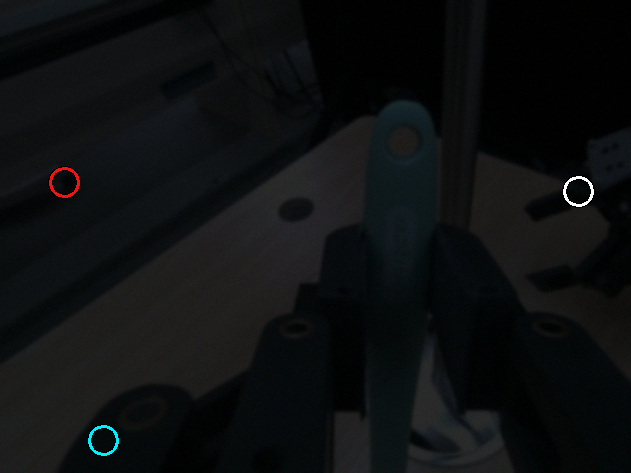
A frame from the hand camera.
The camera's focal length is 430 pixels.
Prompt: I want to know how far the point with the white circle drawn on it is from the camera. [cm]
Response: 38.2 cm

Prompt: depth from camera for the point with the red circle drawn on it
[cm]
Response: 179.6 cm

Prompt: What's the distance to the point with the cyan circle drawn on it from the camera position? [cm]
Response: 5.4 cm

